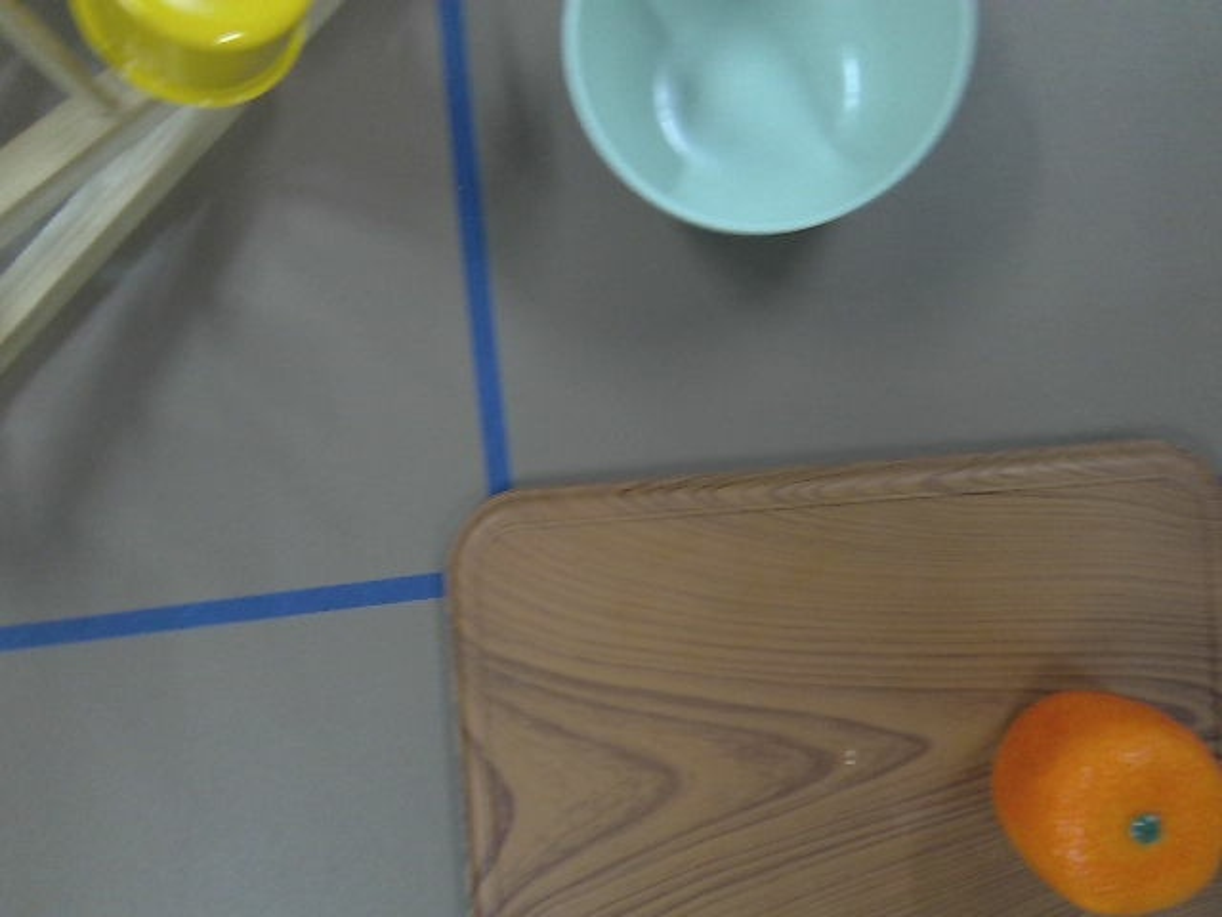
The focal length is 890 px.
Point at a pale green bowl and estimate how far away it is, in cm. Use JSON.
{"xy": [753, 115], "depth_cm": 34.7}
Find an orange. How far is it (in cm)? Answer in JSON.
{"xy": [1104, 788], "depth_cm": 28.7}
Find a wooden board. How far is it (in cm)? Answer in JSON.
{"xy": [739, 688], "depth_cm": 33.9}
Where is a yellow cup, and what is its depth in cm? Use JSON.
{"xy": [193, 52], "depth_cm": 26.4}
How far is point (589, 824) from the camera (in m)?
0.34
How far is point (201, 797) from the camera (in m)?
0.35
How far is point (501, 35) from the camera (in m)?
0.35
